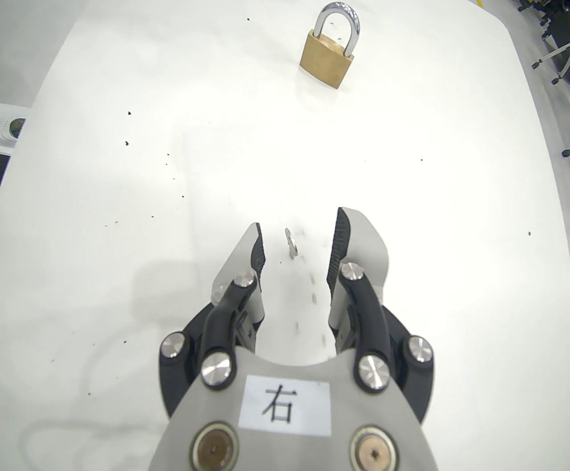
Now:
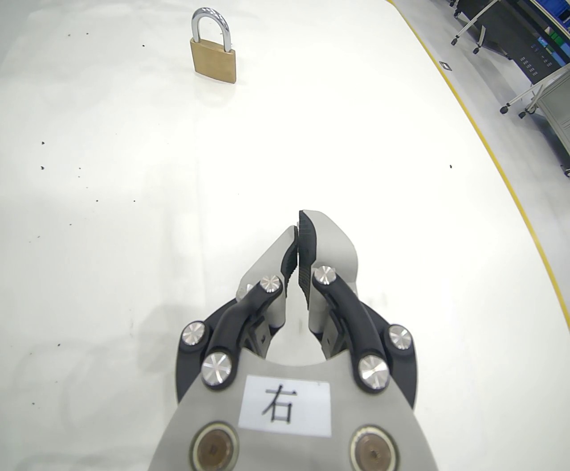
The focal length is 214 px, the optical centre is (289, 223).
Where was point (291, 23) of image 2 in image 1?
[405, 26]
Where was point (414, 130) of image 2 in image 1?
[505, 186]
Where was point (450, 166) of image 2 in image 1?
[528, 233]
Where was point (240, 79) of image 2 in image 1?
[344, 84]
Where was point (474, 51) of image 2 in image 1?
[553, 82]
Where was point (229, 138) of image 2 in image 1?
[324, 156]
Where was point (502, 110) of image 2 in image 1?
[564, 153]
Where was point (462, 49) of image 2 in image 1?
[541, 75]
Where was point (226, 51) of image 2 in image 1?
[346, 55]
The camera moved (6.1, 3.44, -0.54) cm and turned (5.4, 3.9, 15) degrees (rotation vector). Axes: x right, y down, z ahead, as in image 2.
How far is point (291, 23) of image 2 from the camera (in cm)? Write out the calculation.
In image 1: (405, 26)
Lens distortion: too large to triangulate
Depth ~ 29.3 cm
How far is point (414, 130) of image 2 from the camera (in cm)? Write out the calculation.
In image 1: (505, 186)
Lens distortion: too large to triangulate
Depth ~ 26.3 cm
